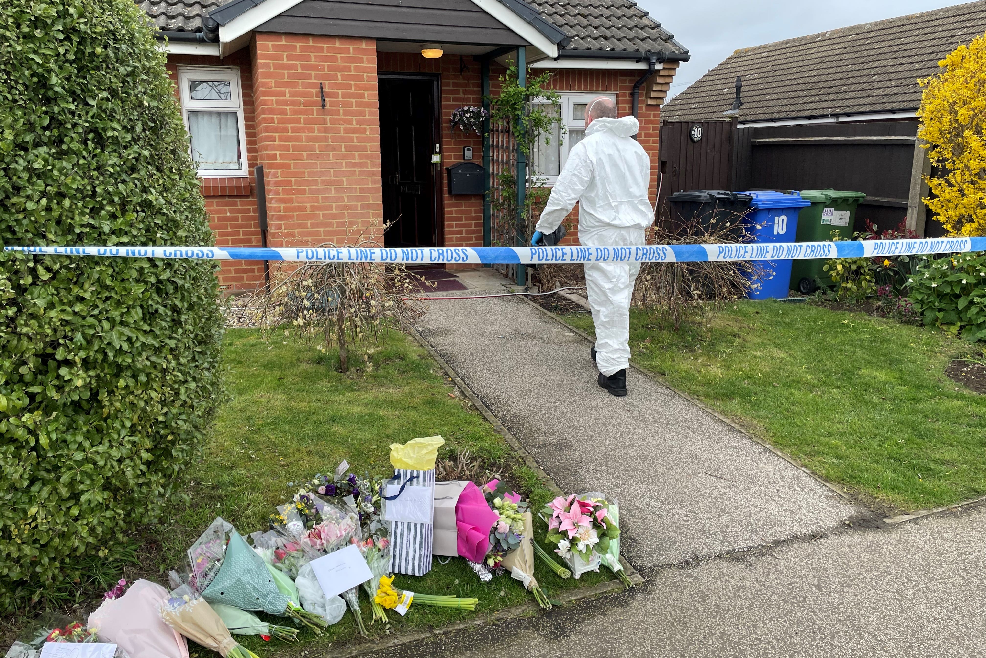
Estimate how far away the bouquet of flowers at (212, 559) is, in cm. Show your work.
Opposite edges: (232, 525), (189, 584)
Real size ≈ 29.9 cm
Apparent size = √((232 - 189)² + (584 - 525)²) = 73 px
Focal length ≈ 730 px
Depth = focal length × real size / apparent size = 730 × 29.9 / 73 = 299.0 cm
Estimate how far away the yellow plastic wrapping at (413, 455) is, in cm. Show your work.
Opposite edges: (390, 449), (444, 443)
Real size ≈ 24.4 cm
Apparent size = √((444 - 390)² + (449 - 443)²) = 54 px
Depth = focal length × real size / apparent size = 730 × 24.4 / 54 = 329.9 cm
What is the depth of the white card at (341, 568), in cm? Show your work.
Opposite edges: (318, 580), (364, 559)
Real size ≈ 21.0 cm
Apparent size = √((364 - 318)² + (580 - 559)²) = 51 px
Depth = focal length × real size / apparent size = 730 × 21.0 / 51 = 300.6 cm
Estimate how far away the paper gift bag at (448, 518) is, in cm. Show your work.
Opposite edges: (452, 480), (446, 556)
Real size ≈ 34.0 cm
Apparent size = √((452 - 446)² + (556 - 480)²) = 76 px
Depth = focal length × real size / apparent size = 730 × 34.0 / 76 = 326.6 cm
